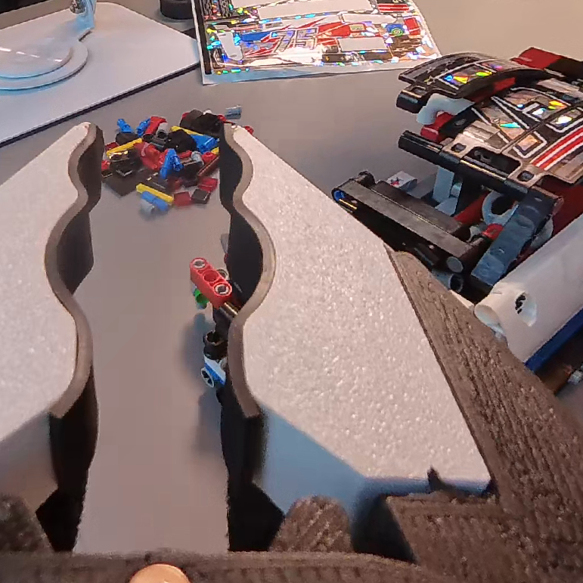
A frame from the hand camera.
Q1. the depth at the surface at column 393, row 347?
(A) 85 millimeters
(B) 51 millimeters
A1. (A)

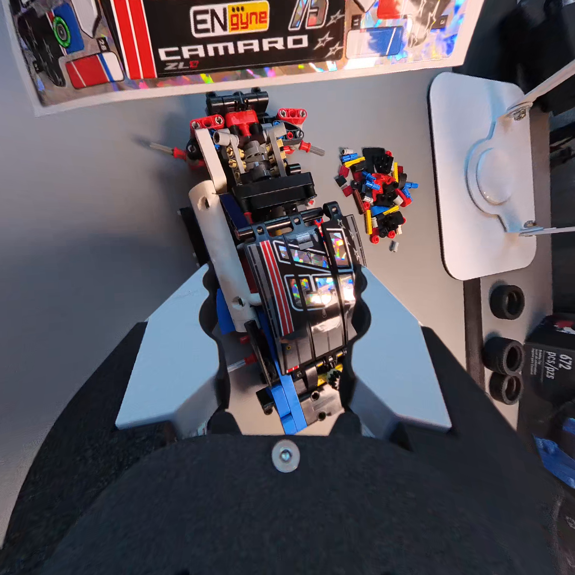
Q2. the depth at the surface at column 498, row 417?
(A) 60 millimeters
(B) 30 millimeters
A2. (A)

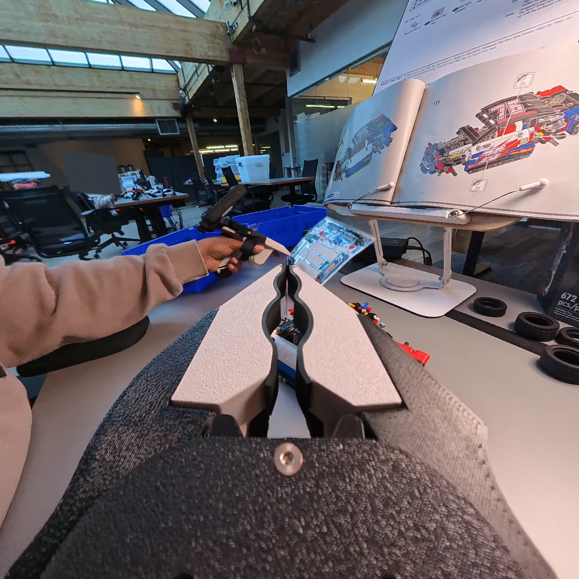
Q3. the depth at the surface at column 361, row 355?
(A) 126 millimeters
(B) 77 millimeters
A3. (B)

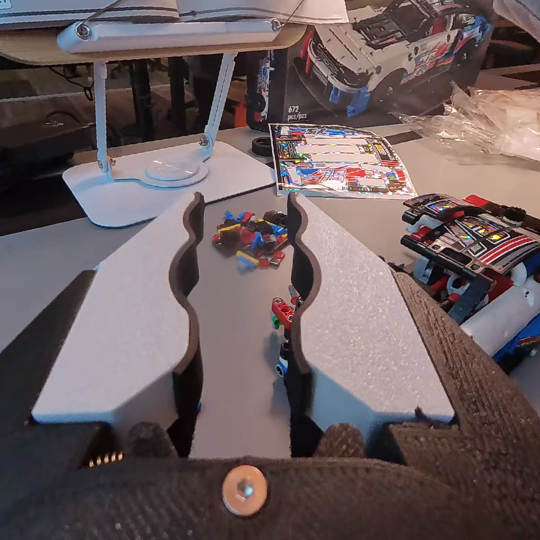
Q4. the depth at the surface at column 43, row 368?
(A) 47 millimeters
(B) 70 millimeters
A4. (B)

